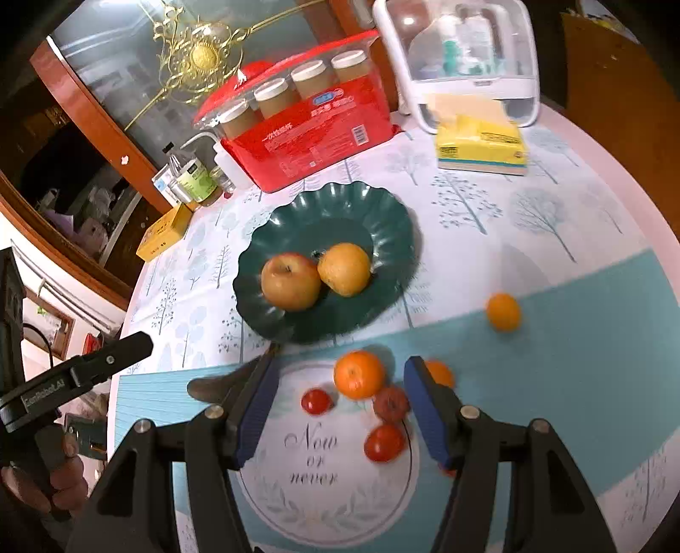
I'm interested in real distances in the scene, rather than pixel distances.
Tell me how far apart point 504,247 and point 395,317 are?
0.148m

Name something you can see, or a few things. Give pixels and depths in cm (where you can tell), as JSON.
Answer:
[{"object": "tablecloth", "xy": [574, 362]}, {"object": "dark green scalloped plate", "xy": [383, 213], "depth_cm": 31.5}]

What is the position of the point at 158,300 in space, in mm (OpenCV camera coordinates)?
(-391, 16, 457)

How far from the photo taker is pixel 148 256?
1.857 ft

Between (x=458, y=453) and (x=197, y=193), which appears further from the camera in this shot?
(x=197, y=193)

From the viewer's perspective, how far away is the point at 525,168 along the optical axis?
0.263m

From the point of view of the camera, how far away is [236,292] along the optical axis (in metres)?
0.324

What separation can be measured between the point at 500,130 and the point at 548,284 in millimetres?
221

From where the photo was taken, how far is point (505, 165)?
0.903 feet

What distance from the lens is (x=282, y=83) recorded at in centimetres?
29.1

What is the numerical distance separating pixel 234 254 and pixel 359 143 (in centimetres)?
29.4

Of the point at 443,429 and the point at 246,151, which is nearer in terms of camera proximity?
the point at 443,429

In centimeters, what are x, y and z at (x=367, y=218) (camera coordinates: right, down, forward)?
(3.4, -9.6, 32.8)

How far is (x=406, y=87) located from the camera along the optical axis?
31.6 cm

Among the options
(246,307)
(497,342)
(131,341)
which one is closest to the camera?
(131,341)

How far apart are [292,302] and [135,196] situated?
1749 mm

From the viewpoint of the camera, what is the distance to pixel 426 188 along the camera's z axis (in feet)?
1.074

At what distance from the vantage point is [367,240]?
31.2cm
